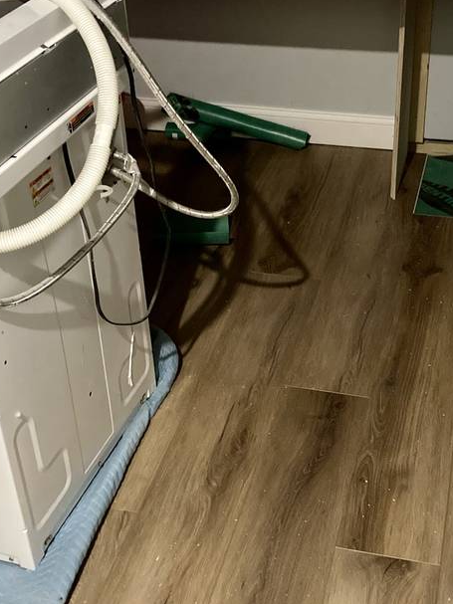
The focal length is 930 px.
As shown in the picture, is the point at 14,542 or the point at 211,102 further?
the point at 211,102

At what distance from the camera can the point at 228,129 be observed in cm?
289

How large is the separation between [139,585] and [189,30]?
5.96 ft

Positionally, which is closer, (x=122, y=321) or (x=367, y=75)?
(x=122, y=321)

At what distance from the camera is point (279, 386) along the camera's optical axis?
6.62ft

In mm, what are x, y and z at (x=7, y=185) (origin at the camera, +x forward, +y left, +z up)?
(1304, 300, 159)

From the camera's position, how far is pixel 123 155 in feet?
5.14

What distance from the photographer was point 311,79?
9.33ft

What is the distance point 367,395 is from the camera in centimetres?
197

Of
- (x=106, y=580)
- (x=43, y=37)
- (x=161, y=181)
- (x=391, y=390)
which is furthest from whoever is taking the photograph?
(x=161, y=181)

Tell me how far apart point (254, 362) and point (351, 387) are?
0.23 metres

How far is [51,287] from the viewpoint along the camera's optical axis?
4.90 feet

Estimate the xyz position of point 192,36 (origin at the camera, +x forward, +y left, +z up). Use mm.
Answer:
(2872, 101, 803)

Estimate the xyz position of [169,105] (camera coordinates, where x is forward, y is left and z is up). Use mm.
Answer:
(1499, 89, 310)

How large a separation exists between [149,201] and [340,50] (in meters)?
0.76

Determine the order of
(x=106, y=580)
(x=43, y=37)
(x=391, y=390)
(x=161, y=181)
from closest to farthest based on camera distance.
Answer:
(x=43, y=37), (x=106, y=580), (x=391, y=390), (x=161, y=181)

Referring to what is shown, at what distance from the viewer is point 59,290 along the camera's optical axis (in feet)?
5.02

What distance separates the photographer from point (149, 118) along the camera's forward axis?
2995 millimetres

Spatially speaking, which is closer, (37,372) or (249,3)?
(37,372)

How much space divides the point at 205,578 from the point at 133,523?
0.19 meters

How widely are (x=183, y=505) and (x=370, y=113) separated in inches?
60.8

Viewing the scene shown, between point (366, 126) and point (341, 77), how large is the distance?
0.17 metres

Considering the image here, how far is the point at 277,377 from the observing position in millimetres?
2042
